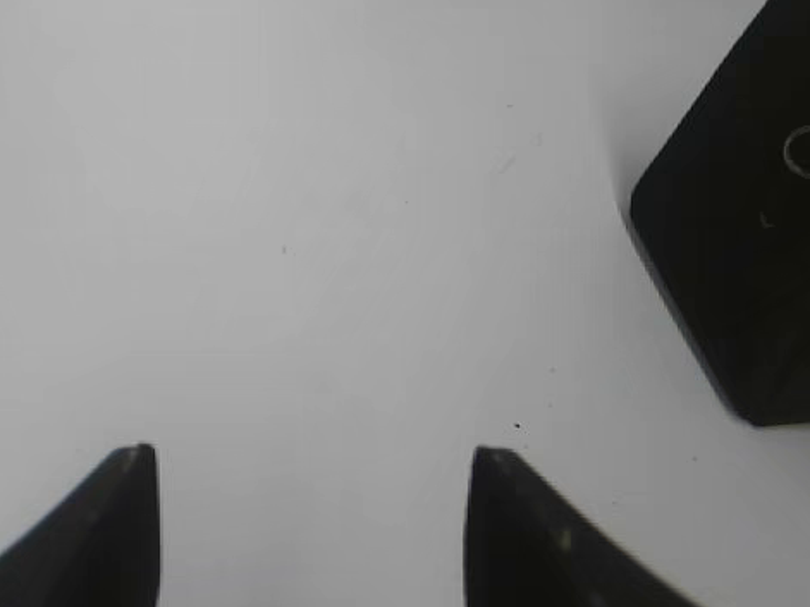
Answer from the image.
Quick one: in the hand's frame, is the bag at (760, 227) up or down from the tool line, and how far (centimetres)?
3.7cm down

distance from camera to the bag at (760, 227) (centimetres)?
38.4cm

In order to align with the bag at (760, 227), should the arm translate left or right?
right

